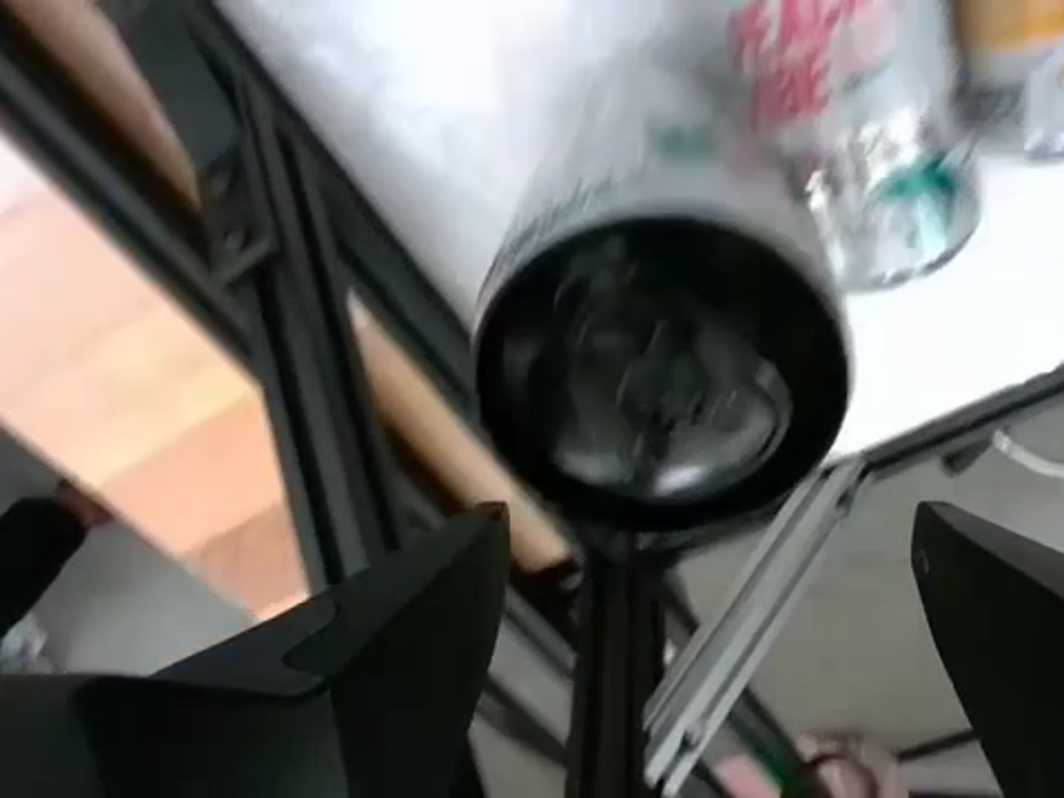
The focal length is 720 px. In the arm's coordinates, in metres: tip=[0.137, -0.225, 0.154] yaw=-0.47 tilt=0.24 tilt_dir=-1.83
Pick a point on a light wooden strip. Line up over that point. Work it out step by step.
Light wooden strip: pixel (80, 377)
Where the gripper would land: (644, 194)
Error right in the picture ≈ -0.228 m
Error up in the picture ≈ -0.070 m
Picture right, in the arm's axes = (cos(yaw), sin(yaw)) = (cos(-0.47), sin(-0.47)) = (0.892, -0.453)
Picture up, in the arm's axes = (-sin(yaw), cos(yaw)) = (0.453, 0.892)
Move = error right · picture right + error up · picture up = -0.228 · (0.892, -0.453) + (-0.070) · (0.453, 0.892) = (-0.235, 0.041) m
Goal = tip + move = (0.137, -0.225) + (-0.235, 0.041) = (-0.098, -0.184) m
Distance to move = √((-0.235)² + 0.041²) = 0.239 m
Lined up to begin with (within 0.02 m)? 0.239 ≥ 0.02, so no
